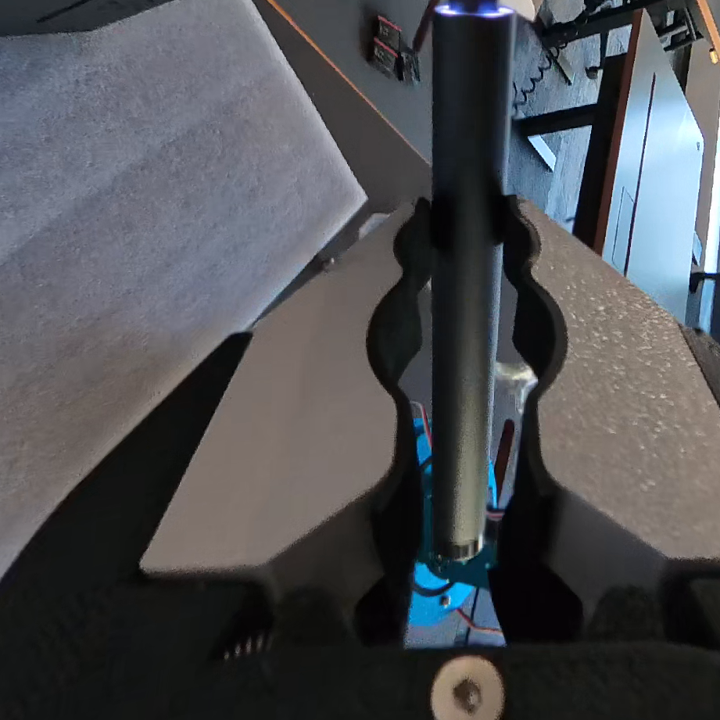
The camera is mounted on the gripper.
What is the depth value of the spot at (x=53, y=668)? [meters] about 0.067 meters
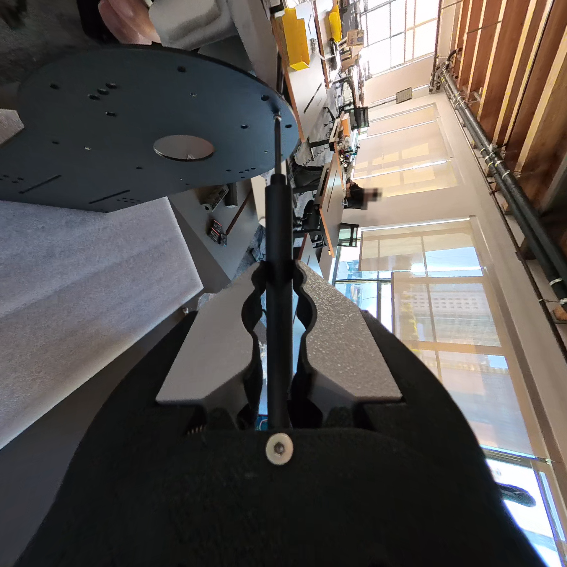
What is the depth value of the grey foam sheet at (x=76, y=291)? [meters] about 0.277 meters
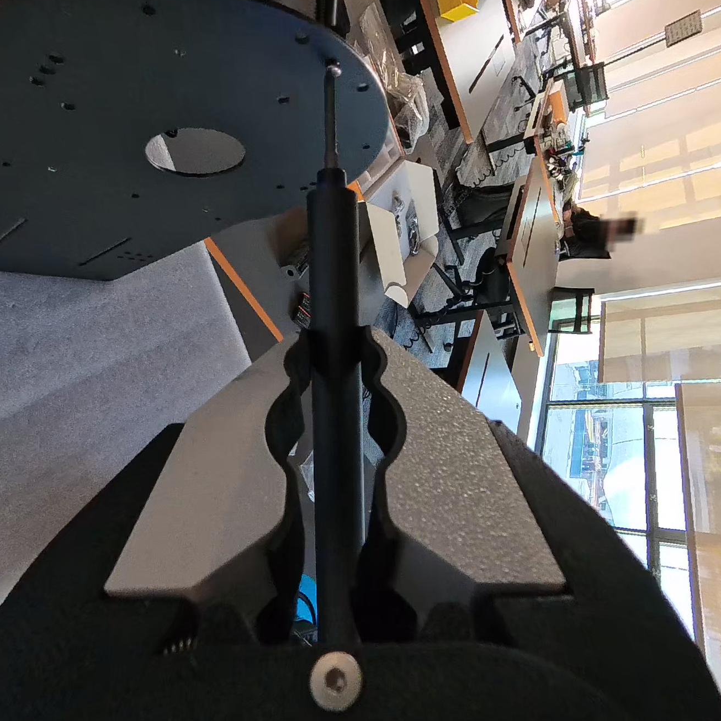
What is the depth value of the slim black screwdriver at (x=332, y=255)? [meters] about 0.137 meters
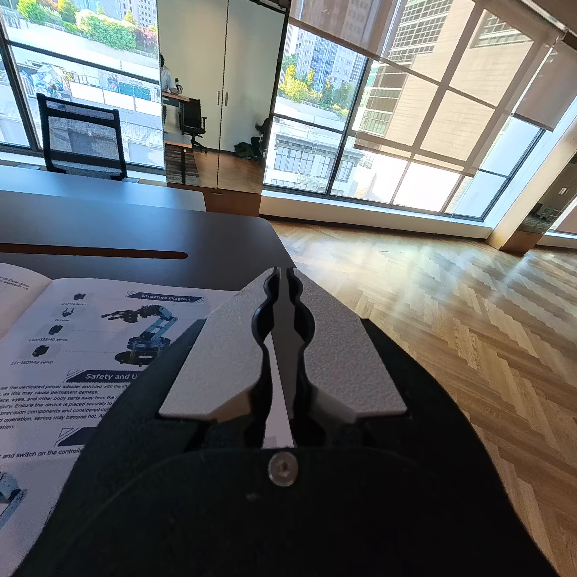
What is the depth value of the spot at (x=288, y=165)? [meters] about 3.431 meters
